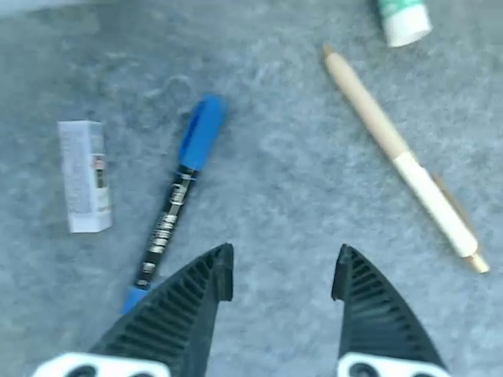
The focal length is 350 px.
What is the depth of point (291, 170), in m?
0.197
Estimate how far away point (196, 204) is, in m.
0.201
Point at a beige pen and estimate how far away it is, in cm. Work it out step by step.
Pixel: (401, 169)
Endpoints: (324, 46), (487, 271)
Span in the image = sqrt((487 - 324)^2 + (271 - 46)^2) = 278 px
Real span ≈ 14.8 cm
Distance from the camera = focal length * real span / span in the image = 350 * 14.8 / 278 = 18.6 cm
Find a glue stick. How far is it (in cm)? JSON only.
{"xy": [402, 16], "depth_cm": 17.4}
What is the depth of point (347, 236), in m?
0.198
